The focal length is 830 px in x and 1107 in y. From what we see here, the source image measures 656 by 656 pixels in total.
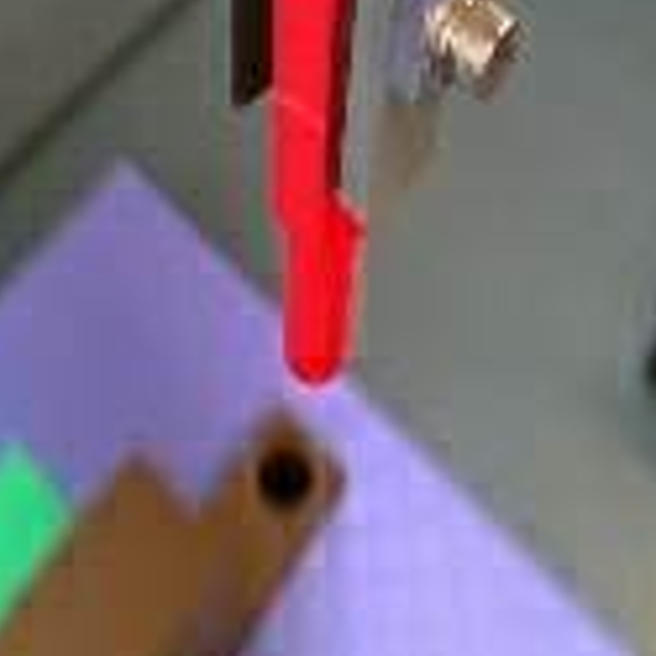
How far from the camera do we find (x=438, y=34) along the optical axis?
11.2 centimetres

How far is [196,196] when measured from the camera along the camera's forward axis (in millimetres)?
389

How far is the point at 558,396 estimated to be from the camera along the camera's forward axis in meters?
0.367

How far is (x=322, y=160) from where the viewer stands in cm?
15.0

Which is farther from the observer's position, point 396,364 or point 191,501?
point 396,364

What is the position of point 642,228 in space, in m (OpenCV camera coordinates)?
(0.153, -0.037, 0.410)

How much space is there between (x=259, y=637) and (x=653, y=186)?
27.7 centimetres

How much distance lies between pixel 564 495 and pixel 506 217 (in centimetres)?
10.8

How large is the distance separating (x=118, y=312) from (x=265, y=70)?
0.161 m

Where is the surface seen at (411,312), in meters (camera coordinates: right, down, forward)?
(0.037, -0.006, 0.376)

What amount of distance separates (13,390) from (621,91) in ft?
1.093

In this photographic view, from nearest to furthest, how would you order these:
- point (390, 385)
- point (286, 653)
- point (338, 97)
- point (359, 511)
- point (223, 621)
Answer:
1. point (338, 97)
2. point (223, 621)
3. point (286, 653)
4. point (359, 511)
5. point (390, 385)

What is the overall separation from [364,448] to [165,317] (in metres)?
0.081

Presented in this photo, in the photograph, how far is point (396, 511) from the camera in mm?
280

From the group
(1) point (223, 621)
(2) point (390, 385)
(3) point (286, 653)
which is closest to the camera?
(1) point (223, 621)

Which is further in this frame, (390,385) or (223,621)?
(390,385)

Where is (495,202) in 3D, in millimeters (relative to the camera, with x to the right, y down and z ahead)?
(81, -46, 407)

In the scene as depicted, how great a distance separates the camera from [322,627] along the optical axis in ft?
0.860

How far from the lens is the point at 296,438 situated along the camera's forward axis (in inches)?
10.86

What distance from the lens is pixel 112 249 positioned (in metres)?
0.308

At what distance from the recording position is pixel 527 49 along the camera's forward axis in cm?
45.1

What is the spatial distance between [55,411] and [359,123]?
0.600 feet
